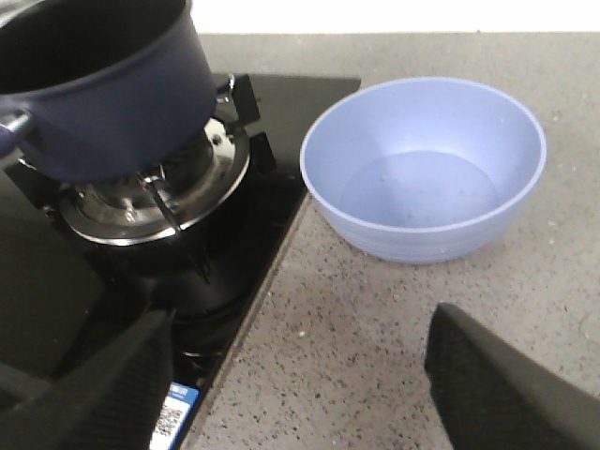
More than 20 cm wide: is that true of the bowl? Return a boolean.
false
How far away from the viewer does the pot located at (107, 84) sit? In centimetres, please. Digits only.
29
From where this photo was taken, how far away is the bowl? In centimetres, please. Digits only.
36
